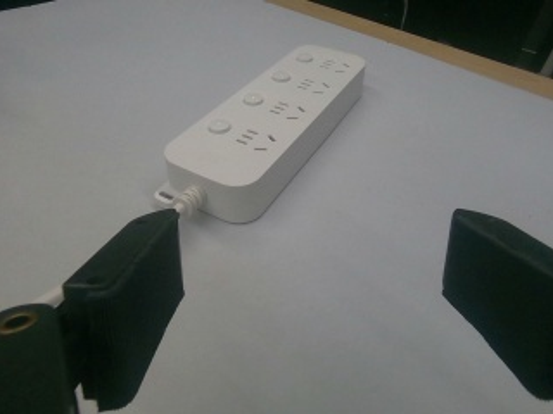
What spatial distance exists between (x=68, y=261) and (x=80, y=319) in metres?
0.167

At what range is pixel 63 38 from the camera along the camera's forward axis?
424 mm

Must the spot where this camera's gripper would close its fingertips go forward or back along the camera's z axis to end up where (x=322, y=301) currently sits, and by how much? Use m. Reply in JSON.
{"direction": "forward", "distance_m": 0.084}

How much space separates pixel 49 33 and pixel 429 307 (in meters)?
0.491

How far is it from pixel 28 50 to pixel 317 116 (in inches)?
13.46

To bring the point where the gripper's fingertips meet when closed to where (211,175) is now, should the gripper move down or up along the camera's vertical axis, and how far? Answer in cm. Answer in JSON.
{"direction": "up", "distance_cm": 2.5}

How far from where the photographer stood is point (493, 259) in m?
0.081

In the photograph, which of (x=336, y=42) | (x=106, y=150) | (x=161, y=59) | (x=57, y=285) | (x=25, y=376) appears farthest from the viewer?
(x=336, y=42)

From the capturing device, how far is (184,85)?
35.6 centimetres

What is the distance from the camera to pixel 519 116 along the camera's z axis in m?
0.335

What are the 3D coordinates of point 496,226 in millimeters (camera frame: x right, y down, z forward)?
(51, 5, 87)

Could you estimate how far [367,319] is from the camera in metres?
0.189

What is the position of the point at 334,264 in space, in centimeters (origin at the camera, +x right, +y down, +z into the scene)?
(3.3, 3.3, 21.3)

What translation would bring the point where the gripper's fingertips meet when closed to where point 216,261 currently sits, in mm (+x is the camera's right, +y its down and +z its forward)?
(-41, 24, 99)

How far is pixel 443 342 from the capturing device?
182mm

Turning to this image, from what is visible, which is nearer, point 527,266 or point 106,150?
point 527,266

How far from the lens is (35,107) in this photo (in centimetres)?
31.9

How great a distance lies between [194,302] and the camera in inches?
7.55

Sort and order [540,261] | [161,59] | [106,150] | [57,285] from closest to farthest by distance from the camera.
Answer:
[540,261] → [57,285] → [106,150] → [161,59]

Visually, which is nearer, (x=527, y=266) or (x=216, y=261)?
(x=527, y=266)

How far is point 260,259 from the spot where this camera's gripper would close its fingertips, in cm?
10.5

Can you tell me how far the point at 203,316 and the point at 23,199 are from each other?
15.1 cm

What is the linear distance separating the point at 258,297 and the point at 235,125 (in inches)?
4.69

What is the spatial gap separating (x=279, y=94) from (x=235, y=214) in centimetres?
11.2

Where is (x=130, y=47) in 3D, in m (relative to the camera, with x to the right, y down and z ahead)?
(-0.162, -0.177, 0.412)

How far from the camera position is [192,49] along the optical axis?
1.363 ft

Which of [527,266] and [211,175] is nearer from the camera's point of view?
[527,266]
